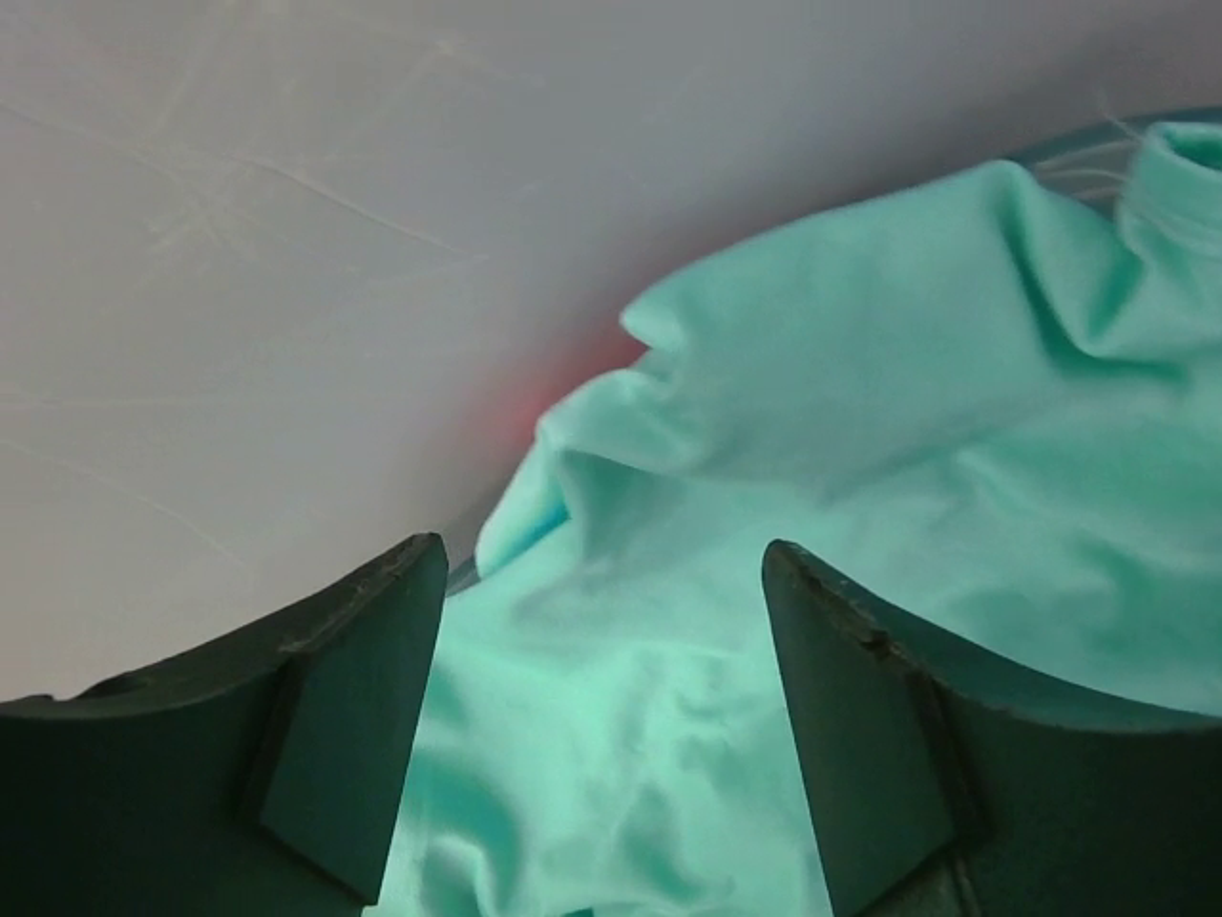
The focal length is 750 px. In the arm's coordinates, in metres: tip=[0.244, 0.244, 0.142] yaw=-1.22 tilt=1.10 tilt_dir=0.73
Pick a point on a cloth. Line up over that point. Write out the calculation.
Cloth: at (948, 383)
Going straight down, the gripper lands at: (744, 560)
Error right in the picture ≈ 0.056 m
Error up in the picture ≈ 0.038 m
Picture right, in the arm's axes = (cos(yaw), sin(yaw)) = (cos(-1.22), sin(-1.22)) = (0.344, -0.939)
Picture up, in the arm's axes = (-sin(yaw), cos(yaw)) = (0.939, 0.344)
Move = error right × picture right + error up × picture up = 0.056 × (0.344, -0.939) + 0.038 × (0.939, 0.344) = (0.055, -0.040) m
New position = tip + move = (0.244, 0.244) + (0.055, -0.040) = (0.299, 0.204) m
Distance to move = √(0.055² + (-0.040)²) = 0.068 m
Lined up to begin with (within 0.02 m)? 0.068 ≥ 0.02, so no
